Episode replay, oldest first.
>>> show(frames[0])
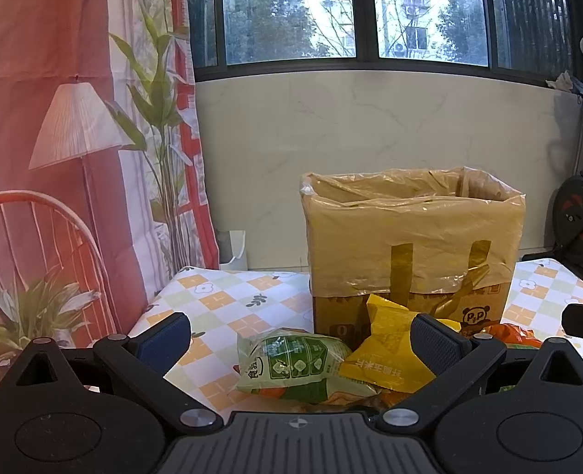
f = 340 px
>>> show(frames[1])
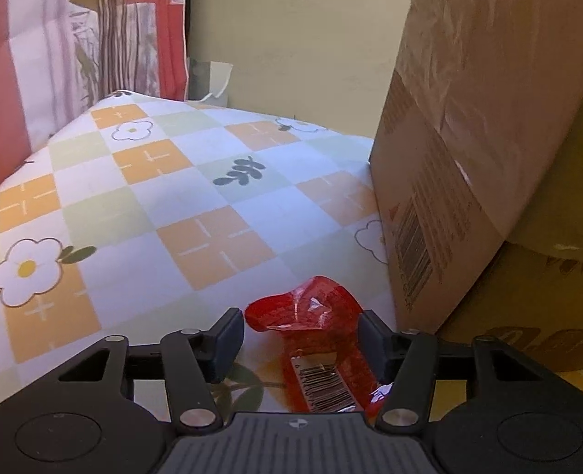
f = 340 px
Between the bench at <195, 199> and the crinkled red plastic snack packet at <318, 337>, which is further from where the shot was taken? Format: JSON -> {"value": "bench"}
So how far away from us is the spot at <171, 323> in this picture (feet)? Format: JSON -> {"value_ft": 0.5}
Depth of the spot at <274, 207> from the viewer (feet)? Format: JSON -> {"value_ft": 0.8}
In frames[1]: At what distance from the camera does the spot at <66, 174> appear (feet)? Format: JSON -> {"value_ft": 0.8}
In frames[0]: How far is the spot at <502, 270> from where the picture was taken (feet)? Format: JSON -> {"value_ft": 1.4}
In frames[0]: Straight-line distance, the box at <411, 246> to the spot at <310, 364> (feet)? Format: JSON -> {"value_ft": 0.6}
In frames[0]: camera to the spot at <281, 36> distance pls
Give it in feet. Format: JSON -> {"value_ft": 5.0}
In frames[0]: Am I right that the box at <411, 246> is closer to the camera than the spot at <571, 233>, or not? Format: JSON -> {"value": true}
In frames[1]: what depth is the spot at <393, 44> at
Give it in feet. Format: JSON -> {"value_ft": 3.6}
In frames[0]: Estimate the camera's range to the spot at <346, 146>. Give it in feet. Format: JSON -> {"value_ft": 5.2}
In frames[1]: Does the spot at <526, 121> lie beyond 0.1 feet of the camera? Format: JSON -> {"value": true}
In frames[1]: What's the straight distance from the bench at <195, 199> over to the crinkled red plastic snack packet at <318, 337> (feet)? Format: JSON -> {"value_ft": 0.4}
